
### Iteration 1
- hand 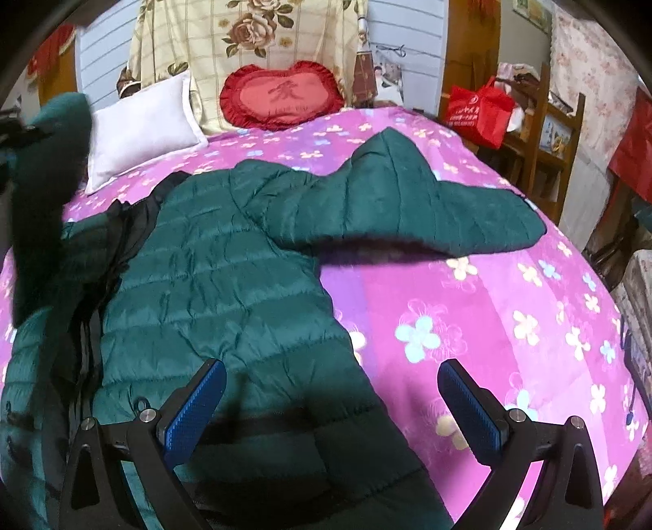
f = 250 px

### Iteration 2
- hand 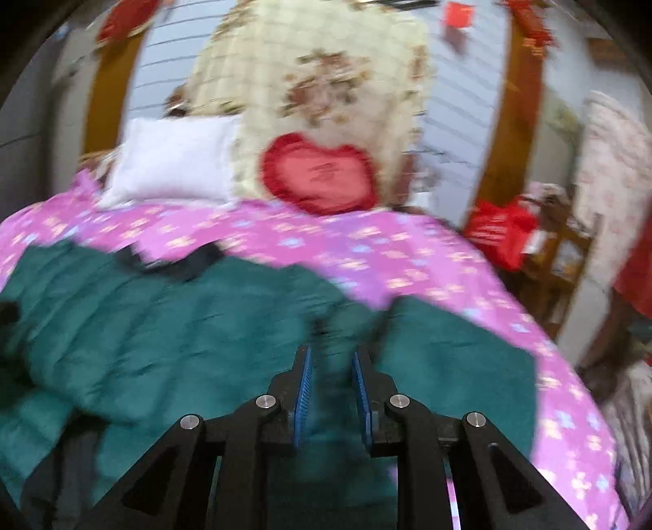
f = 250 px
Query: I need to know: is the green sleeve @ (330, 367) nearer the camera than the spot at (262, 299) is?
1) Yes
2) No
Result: 1) Yes
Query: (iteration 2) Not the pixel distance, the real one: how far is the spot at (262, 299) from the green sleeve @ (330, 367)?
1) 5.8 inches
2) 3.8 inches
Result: 2) 3.8 inches
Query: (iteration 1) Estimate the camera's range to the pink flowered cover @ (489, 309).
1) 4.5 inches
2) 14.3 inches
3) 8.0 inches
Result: 3) 8.0 inches
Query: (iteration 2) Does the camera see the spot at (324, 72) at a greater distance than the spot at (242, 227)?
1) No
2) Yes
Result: 2) Yes
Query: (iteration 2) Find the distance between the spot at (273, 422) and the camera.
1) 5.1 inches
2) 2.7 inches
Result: 2) 2.7 inches
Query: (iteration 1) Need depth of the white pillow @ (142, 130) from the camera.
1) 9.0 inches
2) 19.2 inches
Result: 2) 19.2 inches
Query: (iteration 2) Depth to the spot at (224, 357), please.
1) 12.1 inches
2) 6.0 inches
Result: 2) 6.0 inches
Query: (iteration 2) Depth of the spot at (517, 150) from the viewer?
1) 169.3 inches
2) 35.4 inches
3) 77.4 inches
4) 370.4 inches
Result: 2) 35.4 inches
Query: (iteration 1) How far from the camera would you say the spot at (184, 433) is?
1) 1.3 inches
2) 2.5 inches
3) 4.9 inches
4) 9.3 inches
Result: 2) 2.5 inches
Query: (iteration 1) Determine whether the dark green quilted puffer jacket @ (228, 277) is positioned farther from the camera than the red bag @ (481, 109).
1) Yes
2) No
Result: 2) No
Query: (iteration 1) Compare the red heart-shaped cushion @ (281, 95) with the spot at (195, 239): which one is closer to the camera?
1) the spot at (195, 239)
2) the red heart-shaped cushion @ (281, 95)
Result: 1) the spot at (195, 239)
